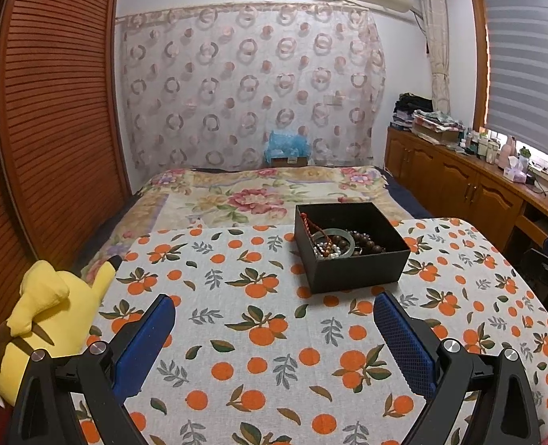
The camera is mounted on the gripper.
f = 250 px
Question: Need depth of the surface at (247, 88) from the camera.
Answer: It's 182.6 centimetres away.

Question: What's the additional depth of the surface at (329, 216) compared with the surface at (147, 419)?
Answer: Depth difference is 23.1 centimetres.

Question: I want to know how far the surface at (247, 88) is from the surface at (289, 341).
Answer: That's roughly 202.8 centimetres.

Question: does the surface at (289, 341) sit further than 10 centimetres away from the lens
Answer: yes

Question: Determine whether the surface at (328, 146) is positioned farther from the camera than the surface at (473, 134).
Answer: yes

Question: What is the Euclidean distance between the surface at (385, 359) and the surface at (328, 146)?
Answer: That's roughly 210.6 centimetres.

